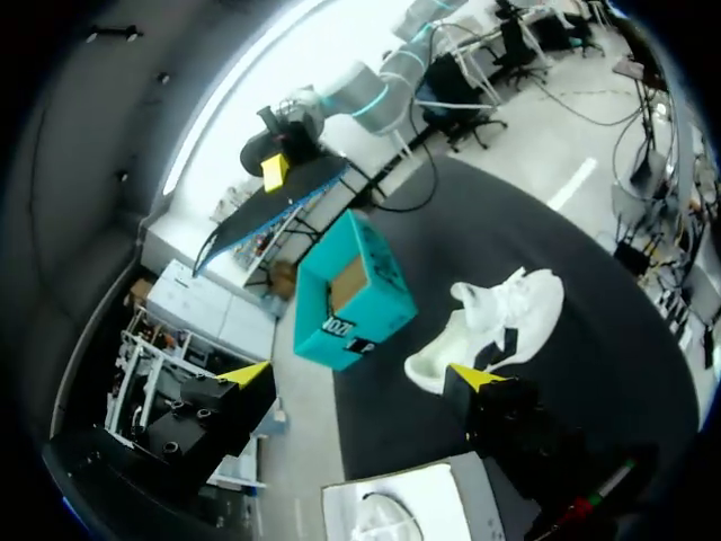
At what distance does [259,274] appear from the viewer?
358.9cm

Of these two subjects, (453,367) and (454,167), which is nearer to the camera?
(453,367)

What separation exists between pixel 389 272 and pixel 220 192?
11.106 feet

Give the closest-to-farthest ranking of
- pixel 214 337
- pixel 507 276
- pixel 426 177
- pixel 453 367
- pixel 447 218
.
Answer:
1. pixel 453 367
2. pixel 507 276
3. pixel 447 218
4. pixel 426 177
5. pixel 214 337

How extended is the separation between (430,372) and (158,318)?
316.6 cm

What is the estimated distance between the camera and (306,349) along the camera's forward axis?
550mm

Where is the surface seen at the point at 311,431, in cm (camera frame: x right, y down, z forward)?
(-41.8, 130.6, 168.0)

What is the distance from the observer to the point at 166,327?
7.108 feet

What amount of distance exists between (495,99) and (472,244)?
2.764 metres

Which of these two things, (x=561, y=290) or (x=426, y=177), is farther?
(x=426, y=177)

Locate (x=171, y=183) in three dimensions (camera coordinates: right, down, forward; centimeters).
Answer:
(-252.6, -124.9, 224.6)

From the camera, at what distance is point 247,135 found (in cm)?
249.1

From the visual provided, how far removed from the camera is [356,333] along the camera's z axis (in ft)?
1.762

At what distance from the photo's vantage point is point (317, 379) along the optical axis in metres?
2.000

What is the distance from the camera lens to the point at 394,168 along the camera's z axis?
3.117 meters

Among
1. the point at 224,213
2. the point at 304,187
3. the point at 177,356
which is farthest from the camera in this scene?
the point at 224,213

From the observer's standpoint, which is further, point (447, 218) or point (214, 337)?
point (214, 337)

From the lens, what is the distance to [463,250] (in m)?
0.526

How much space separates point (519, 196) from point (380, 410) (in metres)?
0.597

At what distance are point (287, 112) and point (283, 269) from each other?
3377 millimetres

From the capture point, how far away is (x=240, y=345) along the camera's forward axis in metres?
2.666

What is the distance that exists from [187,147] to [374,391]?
3.271 m

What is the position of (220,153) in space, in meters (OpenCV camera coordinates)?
(-1.953, -1.705, 2.561)
